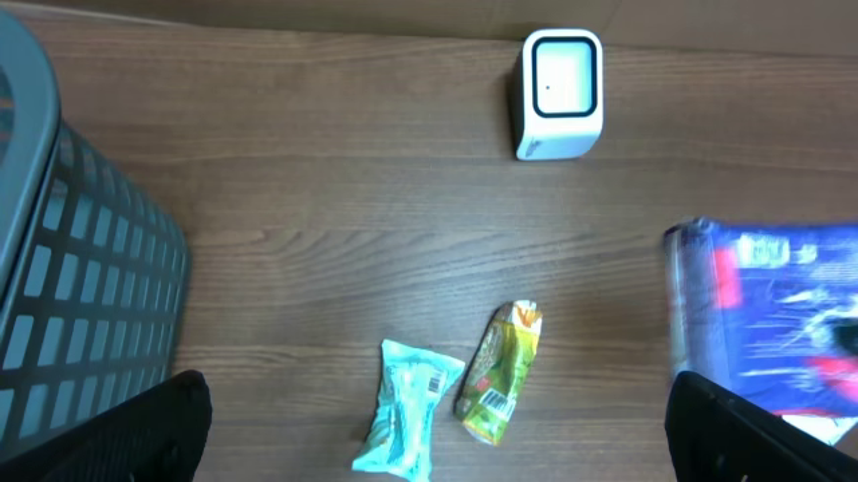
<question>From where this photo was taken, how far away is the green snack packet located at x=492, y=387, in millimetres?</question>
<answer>About 414 mm.</answer>
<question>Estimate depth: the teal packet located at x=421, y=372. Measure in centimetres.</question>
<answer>That's 43.1 cm.</answer>
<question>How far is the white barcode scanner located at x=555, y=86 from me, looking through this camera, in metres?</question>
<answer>Somewhere near 0.466 m.</answer>
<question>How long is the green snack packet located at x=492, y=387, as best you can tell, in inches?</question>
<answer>5.3 in.</answer>
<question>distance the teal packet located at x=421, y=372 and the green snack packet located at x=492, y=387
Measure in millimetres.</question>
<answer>Straight line: 71 mm.</answer>
